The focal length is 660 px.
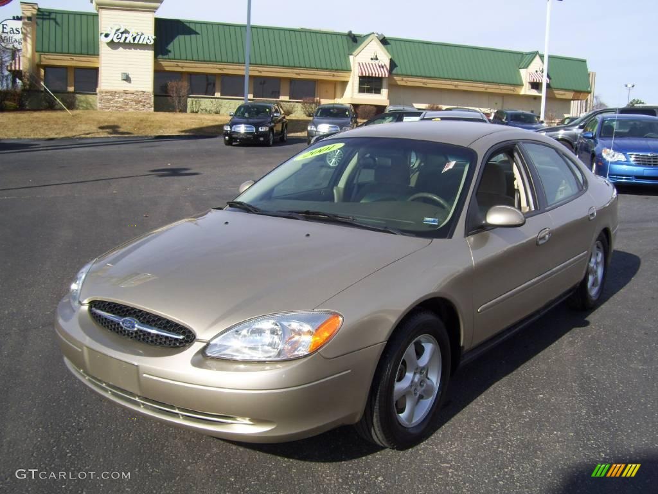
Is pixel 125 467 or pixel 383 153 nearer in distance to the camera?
pixel 125 467

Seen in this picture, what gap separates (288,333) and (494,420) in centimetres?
148

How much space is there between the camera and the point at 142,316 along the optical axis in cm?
304

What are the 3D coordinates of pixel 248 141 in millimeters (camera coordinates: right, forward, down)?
(-2815, 22938, -3668)

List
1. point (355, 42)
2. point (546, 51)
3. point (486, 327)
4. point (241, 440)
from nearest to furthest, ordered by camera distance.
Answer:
point (241, 440) → point (486, 327) → point (546, 51) → point (355, 42)

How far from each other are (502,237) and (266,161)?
1487 centimetres

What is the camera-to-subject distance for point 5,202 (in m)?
10.2

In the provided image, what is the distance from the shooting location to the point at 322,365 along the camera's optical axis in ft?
9.23

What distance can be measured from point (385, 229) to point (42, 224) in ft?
21.2

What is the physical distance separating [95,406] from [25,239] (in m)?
4.79

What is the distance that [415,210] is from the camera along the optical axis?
13.0ft

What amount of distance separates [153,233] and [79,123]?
26824 millimetres

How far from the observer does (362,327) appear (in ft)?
9.62

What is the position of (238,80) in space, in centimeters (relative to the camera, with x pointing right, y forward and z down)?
(-578, 4178, -1056)

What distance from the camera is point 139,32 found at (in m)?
36.9

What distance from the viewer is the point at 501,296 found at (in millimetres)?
3924

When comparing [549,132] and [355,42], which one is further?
[355,42]

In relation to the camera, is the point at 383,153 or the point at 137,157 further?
the point at 137,157

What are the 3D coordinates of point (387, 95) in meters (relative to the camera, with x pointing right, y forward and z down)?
(3.91, 44.19, -10.18)

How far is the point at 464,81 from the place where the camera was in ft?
149

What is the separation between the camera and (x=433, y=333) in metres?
3.39

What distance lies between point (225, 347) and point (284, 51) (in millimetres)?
40284

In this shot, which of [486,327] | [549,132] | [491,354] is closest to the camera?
[486,327]
